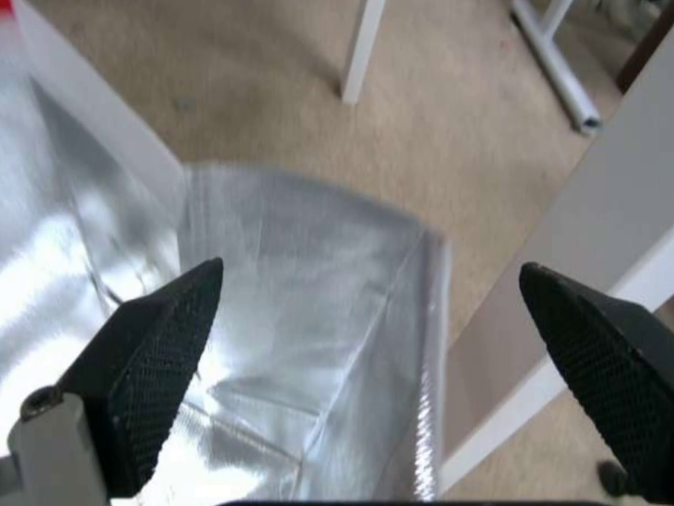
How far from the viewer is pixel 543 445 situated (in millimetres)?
408

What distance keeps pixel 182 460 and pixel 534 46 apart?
122.1 centimetres

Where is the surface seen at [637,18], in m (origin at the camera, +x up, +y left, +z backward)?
(0.738, -1.261, -1.492)

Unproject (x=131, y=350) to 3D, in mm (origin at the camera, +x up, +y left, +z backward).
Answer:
(-15, 43, -76)

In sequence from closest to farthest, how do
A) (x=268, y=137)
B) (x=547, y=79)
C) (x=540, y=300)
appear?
(x=540, y=300) → (x=268, y=137) → (x=547, y=79)

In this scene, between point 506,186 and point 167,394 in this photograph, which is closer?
point 167,394

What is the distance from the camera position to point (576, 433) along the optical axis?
42.7cm

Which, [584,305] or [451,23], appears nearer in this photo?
[584,305]

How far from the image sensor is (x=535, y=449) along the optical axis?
1.325ft

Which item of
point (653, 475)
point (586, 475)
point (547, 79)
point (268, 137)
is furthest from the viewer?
point (547, 79)

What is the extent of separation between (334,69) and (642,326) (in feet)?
2.397

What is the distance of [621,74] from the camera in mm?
1193

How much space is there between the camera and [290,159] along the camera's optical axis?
0.572 meters

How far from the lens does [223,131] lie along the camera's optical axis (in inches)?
22.45

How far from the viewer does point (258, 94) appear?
0.640m

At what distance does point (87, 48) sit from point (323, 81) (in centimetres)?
39.8

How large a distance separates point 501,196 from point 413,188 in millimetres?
181

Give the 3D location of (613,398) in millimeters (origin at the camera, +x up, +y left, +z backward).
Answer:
(-25, -63, -81)

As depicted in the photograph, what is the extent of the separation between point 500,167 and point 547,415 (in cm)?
39.6

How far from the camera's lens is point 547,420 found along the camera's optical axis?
0.428 m

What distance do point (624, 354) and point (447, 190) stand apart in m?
0.577

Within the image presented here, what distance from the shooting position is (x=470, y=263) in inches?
21.59

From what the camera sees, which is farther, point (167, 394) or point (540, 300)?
point (540, 300)
